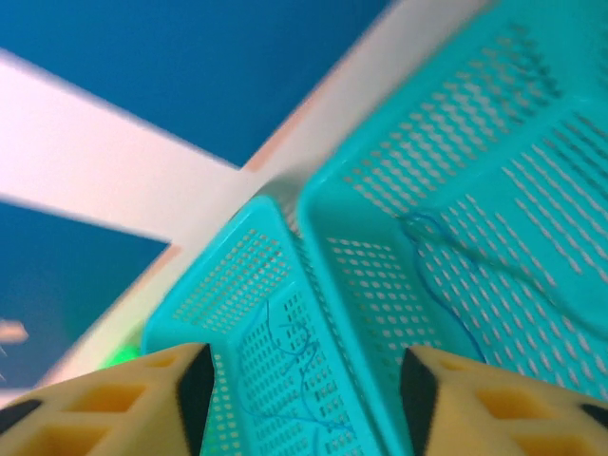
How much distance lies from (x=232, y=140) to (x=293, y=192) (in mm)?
97

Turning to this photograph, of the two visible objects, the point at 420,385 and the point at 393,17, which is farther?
the point at 393,17

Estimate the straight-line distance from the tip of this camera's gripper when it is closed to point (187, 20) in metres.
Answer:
0.242

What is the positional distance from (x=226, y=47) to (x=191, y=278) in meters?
0.244

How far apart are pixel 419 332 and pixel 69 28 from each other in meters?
0.319

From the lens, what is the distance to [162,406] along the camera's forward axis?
0.064 metres

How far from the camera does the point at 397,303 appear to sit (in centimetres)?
30.0

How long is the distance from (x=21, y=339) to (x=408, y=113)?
528 mm

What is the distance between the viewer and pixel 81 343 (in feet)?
1.700

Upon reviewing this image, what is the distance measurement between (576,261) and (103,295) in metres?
0.479

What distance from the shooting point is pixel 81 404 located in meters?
0.064

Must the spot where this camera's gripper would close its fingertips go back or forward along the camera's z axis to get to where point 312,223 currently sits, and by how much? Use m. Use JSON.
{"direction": "forward", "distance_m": 0.215}

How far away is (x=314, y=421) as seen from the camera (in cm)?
36.5

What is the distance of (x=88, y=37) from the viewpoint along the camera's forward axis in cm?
23.7

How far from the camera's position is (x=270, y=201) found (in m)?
0.343

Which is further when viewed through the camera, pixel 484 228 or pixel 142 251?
pixel 142 251

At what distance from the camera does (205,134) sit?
317 mm

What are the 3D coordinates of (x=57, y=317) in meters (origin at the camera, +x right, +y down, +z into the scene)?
(-0.302, 0.111, 0.456)

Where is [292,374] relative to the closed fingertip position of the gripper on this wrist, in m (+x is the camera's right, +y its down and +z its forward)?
(-0.012, 0.125, 0.308)

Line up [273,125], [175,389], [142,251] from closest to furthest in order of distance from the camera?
[175,389], [273,125], [142,251]

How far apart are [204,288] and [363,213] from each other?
203 mm

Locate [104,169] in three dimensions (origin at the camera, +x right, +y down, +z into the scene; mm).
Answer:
(-167, -50, 314)

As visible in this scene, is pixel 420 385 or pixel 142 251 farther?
pixel 142 251

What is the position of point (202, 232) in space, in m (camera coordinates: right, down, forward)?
(-0.110, 0.005, 0.413)

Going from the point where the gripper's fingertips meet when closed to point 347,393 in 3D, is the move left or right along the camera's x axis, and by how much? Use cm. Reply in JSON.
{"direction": "right", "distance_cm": 2.7}

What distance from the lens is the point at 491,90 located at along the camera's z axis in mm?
278

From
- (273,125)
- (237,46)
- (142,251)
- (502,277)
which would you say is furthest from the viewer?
(142,251)
